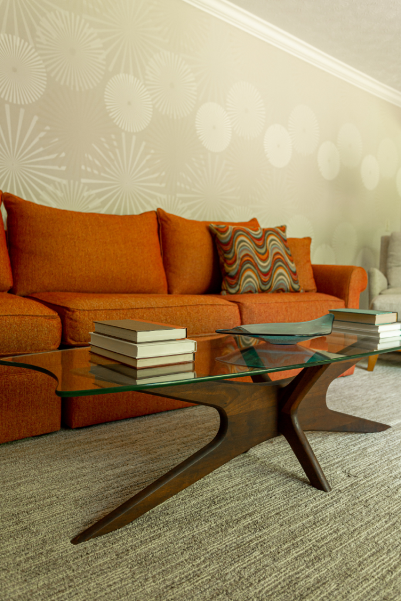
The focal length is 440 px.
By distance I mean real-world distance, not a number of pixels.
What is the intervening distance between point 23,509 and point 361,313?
1.25m

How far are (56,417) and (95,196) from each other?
162 cm

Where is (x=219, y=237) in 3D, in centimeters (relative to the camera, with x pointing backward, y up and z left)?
(-278, 40, -12)

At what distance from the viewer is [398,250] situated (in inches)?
148

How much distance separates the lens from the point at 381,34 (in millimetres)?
3598

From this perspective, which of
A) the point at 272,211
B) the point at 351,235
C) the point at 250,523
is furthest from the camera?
the point at 351,235

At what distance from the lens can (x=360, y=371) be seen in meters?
2.93

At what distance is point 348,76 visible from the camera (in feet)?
14.1

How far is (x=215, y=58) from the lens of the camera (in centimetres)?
338

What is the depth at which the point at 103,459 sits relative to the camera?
147cm

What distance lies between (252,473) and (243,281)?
1449 mm

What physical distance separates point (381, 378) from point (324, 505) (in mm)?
1704

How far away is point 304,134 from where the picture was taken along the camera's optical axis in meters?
4.03

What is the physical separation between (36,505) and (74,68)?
250cm

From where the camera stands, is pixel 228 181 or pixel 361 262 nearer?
pixel 228 181

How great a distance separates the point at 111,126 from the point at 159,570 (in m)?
2.63

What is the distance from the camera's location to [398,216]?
200 inches

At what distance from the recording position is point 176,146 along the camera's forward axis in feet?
10.5

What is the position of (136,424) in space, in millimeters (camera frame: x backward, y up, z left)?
(-1820, -506, 262)

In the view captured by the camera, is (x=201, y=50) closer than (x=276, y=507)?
No

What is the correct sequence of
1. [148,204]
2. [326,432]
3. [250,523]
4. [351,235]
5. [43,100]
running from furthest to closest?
[351,235] → [148,204] → [43,100] → [326,432] → [250,523]

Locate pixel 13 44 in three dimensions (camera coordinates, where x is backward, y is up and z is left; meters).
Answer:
(-2.47, 1.42, 1.04)
